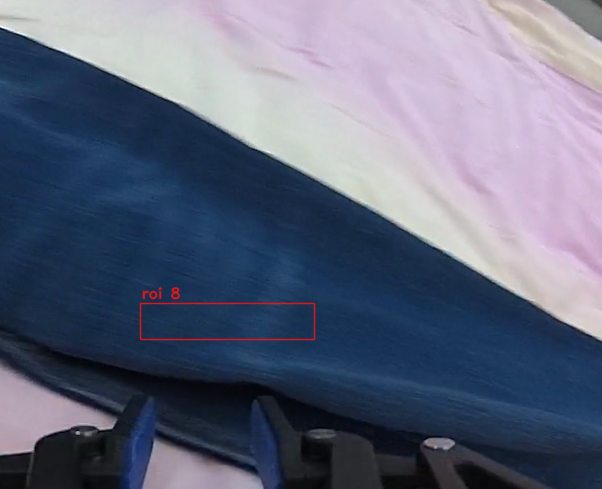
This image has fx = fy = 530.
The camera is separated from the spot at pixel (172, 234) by 186 millimetres.
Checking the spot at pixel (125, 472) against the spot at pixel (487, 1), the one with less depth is the spot at pixel (125, 472).
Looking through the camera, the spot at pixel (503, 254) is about 291 millimetres away.
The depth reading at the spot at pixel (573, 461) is 166 millimetres.
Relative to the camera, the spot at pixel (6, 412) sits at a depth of 136 millimetres.
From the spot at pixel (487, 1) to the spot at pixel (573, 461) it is 703 millimetres.
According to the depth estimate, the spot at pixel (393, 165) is 311 millimetres from the camera.
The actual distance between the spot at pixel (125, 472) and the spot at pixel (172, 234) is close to 113 millimetres.
